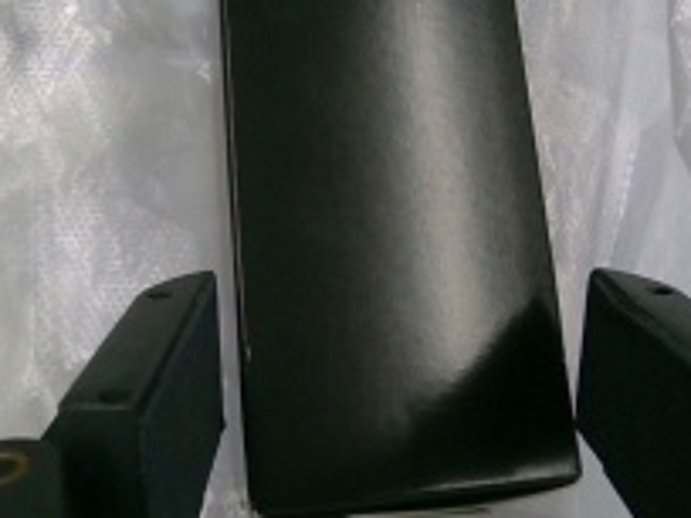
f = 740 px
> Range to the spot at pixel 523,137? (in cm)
about 11.0 centimetres
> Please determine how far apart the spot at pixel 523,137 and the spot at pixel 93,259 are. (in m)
about 0.085 metres
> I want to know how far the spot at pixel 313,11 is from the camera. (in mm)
about 111 millimetres
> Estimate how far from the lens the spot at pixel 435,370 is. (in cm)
about 9.5 centimetres
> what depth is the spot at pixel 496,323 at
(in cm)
about 9.8 centimetres
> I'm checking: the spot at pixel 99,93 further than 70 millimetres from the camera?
yes
